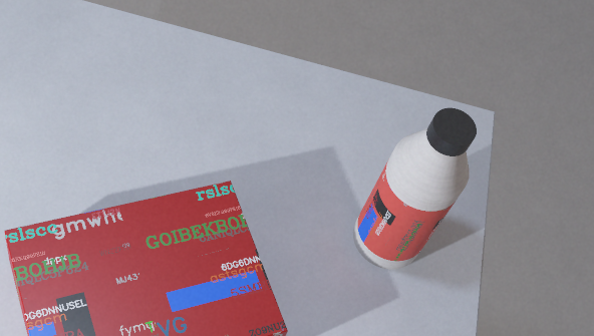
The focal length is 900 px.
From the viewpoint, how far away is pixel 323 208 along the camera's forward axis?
732 mm

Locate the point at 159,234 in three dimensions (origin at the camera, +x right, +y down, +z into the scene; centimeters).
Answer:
(-9.8, 4.7, 63.6)

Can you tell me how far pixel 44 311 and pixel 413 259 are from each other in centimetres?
29.0

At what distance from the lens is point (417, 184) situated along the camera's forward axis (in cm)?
61.8

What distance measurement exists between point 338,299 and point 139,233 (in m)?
0.16

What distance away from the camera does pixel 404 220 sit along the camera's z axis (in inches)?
25.58

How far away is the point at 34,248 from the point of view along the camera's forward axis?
24.07 inches

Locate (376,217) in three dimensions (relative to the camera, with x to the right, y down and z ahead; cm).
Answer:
(5.9, 3.7, 67.1)

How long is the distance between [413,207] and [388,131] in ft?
0.54

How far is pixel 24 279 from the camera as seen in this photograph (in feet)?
1.96

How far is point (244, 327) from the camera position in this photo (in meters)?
0.61

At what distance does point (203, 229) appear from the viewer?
0.65 metres

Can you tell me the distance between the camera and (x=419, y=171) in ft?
2.01

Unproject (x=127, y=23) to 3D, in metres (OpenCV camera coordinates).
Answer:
(-0.149, -0.127, 0.792)

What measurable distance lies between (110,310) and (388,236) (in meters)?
0.21

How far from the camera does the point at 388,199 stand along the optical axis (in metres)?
0.65
